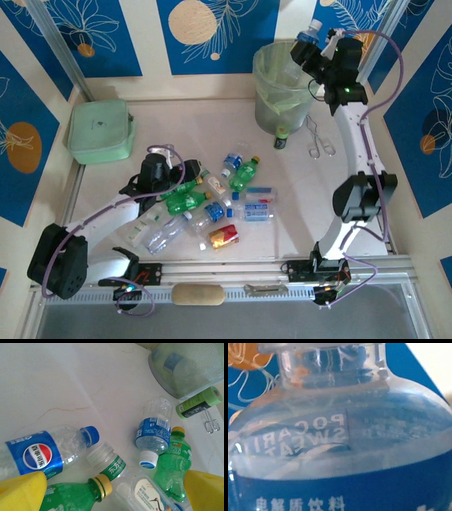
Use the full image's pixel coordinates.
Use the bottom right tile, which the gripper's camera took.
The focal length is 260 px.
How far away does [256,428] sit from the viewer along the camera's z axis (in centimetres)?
6.3

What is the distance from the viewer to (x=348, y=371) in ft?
0.219

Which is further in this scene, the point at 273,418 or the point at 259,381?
the point at 259,381

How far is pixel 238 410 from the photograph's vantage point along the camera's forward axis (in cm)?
43.8

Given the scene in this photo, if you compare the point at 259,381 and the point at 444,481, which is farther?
the point at 259,381

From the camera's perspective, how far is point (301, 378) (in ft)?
0.224

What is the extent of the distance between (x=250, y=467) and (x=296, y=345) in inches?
1.27

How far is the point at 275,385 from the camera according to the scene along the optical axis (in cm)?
37.9

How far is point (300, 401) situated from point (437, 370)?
0.886 feet

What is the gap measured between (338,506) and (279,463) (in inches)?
0.58

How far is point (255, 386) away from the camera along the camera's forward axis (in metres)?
0.390

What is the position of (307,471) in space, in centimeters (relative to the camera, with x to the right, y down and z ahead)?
(-0.6, 0.9, 4.9)

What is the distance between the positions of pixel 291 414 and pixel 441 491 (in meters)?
0.038

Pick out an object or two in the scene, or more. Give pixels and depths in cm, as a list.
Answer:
- blue-label bottle [343,485]: 4.8 cm

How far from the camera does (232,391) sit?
41.0 centimetres

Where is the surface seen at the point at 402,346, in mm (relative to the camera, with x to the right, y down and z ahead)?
(70, -89, 290)

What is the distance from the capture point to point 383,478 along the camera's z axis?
0.159 ft
